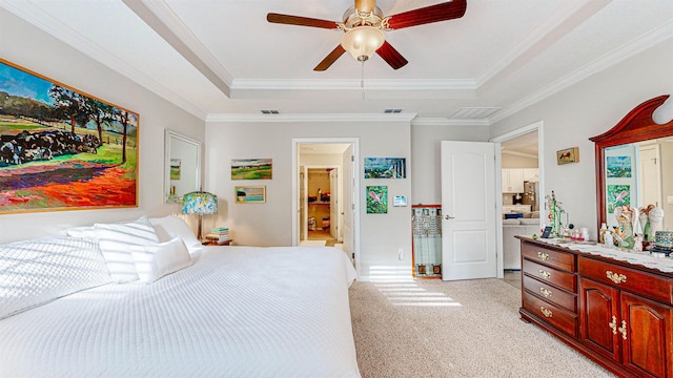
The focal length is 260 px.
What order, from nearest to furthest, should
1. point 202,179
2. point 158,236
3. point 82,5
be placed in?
1. point 82,5
2. point 158,236
3. point 202,179

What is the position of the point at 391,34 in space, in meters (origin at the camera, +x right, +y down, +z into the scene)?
(0.48, -1.34, 2.28)

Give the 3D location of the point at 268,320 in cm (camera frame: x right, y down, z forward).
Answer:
(-27, 53, 106)

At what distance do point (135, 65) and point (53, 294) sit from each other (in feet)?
6.46

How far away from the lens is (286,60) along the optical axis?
2.67 m

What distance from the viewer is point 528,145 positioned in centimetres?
584

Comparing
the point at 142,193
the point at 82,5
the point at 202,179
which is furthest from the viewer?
the point at 202,179

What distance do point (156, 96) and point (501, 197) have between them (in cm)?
465

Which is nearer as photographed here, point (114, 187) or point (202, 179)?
point (114, 187)

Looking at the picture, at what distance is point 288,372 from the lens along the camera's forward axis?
836 mm

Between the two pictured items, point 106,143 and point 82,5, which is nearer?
point 82,5

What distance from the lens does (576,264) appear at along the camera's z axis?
2035 millimetres

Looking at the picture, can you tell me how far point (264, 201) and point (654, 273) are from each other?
12.4 feet

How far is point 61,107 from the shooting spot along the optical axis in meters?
1.83

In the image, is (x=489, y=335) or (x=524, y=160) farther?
(x=524, y=160)

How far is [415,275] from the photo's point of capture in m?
3.99

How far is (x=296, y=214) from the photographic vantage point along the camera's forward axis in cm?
390

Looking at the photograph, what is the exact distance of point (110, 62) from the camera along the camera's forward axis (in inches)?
86.4

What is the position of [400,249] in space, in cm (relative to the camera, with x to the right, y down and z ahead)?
(93, 89, 386)

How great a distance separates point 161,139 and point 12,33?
1.35 meters

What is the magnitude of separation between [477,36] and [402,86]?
1.01 meters

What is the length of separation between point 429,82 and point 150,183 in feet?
10.8

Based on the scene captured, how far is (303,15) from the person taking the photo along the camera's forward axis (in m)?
2.03
